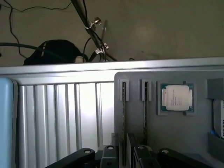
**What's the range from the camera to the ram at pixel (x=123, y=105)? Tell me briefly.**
Looks like 22.5 cm.

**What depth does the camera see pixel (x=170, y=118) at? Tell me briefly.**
23.8 cm from the camera.

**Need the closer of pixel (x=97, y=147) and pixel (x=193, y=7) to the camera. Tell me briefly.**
Pixel (x=97, y=147), it seems.

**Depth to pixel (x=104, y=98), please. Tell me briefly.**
Estimated at 25.2 cm.

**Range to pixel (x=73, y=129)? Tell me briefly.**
25.3 cm or so.

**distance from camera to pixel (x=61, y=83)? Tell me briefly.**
Close to 25.6 cm.

